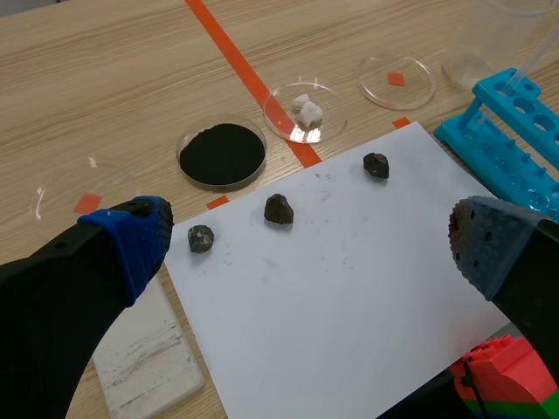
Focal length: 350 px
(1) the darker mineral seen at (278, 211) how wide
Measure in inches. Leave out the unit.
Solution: 0.9
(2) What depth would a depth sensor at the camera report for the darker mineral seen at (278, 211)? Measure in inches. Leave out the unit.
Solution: 11.8
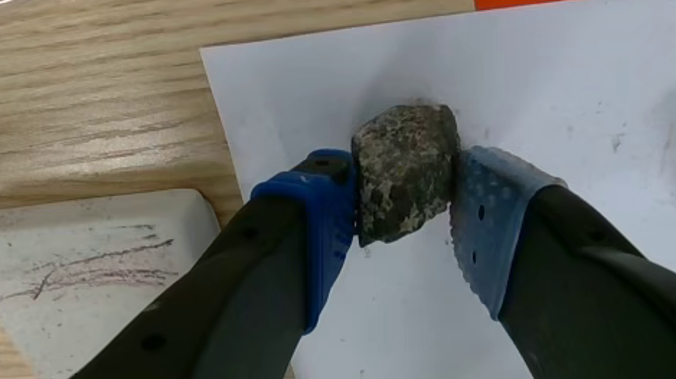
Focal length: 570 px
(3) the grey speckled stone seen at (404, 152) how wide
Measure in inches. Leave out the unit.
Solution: 0.8
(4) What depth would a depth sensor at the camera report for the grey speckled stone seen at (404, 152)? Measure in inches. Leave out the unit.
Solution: 4.7
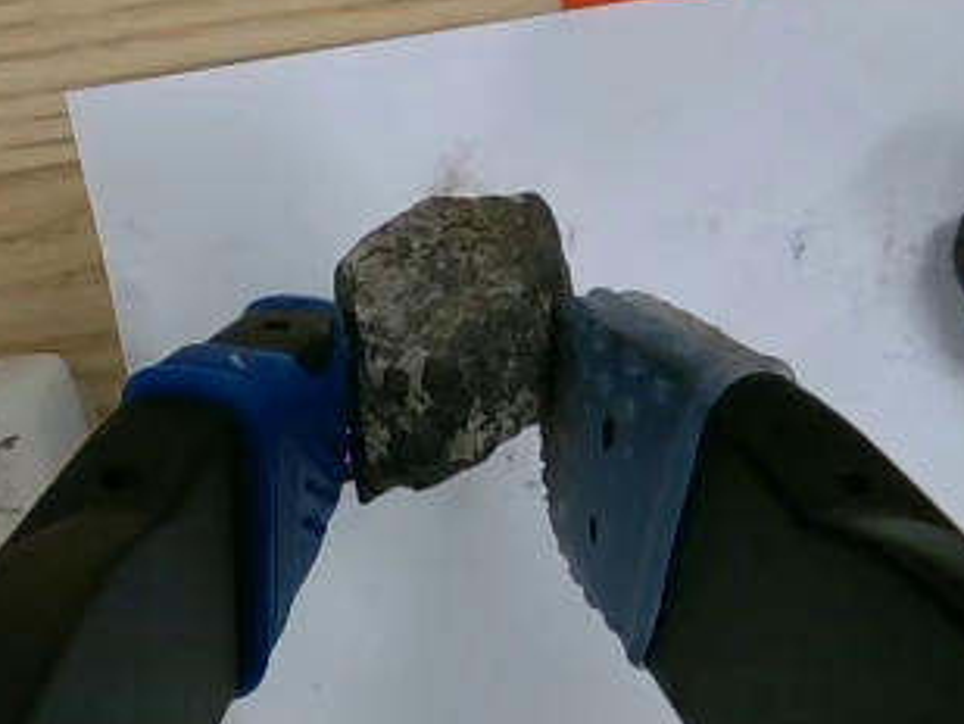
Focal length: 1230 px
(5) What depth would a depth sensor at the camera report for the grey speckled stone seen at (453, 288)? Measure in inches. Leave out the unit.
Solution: 5.0
